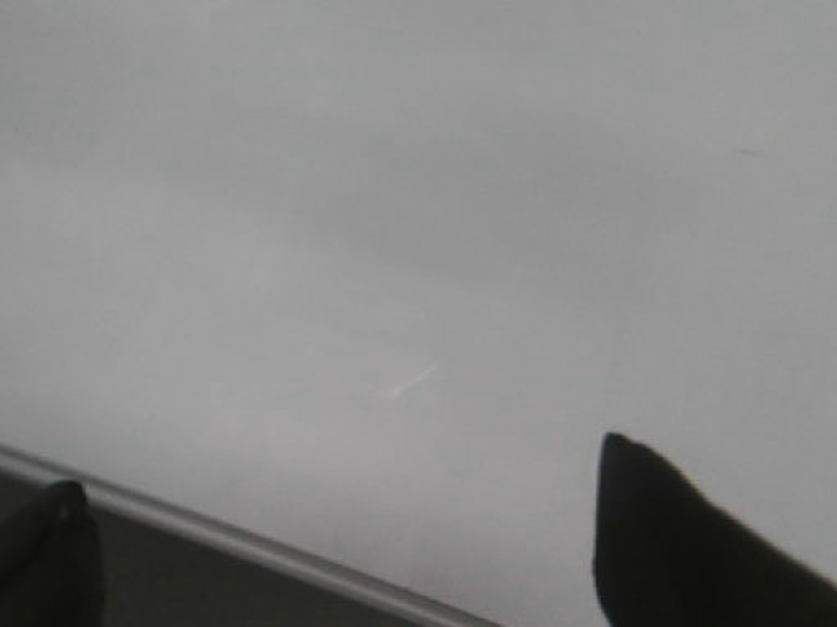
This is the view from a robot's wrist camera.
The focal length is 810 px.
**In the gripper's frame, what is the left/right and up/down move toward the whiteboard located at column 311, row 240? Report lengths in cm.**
left: 1.5 cm, down: 2.1 cm

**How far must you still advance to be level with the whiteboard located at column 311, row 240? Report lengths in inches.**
~9.1 in

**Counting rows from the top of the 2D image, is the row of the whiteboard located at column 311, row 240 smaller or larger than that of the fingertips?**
smaller

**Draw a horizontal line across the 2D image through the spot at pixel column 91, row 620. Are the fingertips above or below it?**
above

